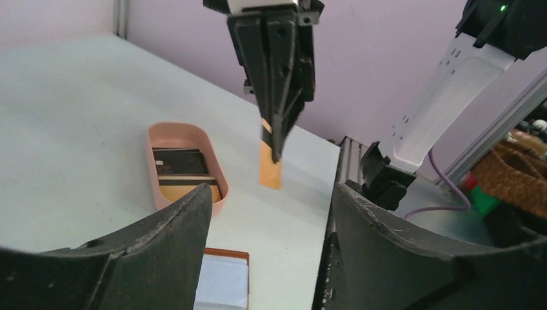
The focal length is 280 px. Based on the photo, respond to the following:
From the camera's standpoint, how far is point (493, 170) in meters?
0.644

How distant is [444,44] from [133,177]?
2.283ft

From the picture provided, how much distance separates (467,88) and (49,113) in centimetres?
63.0

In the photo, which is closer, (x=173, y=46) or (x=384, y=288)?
(x=384, y=288)

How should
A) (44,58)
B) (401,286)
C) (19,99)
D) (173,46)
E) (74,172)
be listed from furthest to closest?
1. (173,46)
2. (44,58)
3. (19,99)
4. (74,172)
5. (401,286)

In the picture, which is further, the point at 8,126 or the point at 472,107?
the point at 472,107

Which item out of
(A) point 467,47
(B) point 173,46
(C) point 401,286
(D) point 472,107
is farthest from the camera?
(B) point 173,46

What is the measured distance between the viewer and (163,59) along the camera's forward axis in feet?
2.702

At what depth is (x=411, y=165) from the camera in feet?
1.416

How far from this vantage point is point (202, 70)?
2.659 feet

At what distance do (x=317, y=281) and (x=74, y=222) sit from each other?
0.327 m

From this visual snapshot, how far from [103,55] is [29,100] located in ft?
0.815

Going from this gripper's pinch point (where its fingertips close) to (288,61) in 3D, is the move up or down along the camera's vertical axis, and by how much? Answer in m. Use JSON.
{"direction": "up", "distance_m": 0.100}

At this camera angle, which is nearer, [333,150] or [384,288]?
[384,288]

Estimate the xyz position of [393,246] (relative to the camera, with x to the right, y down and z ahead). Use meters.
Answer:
(0.032, 0.024, 0.074)

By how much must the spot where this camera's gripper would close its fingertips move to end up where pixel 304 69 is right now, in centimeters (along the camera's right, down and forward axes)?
(3.1, -10.3, 12.3)

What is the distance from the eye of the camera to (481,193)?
728mm

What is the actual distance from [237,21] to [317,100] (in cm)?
55.6

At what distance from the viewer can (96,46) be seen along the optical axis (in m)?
0.680

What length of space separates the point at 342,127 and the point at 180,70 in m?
0.476

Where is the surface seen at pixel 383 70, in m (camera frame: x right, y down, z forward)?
(0.270, -0.212, 0.686)

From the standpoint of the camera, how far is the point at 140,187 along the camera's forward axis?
40.9 centimetres

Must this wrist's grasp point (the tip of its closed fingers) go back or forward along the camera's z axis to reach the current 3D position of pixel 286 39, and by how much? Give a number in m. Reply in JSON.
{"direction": "forward", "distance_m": 0.081}

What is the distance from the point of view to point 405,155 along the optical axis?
426 millimetres

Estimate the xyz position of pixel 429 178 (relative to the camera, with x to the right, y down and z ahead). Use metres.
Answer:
(0.435, 0.063, 0.773)

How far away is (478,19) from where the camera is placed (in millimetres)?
329

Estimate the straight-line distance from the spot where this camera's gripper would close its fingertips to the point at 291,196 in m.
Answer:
0.375
